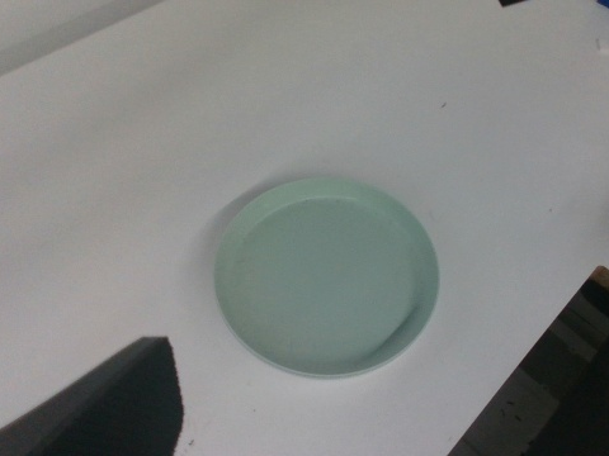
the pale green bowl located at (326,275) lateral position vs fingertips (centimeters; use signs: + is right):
-4.7
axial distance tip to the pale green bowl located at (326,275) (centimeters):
35.4
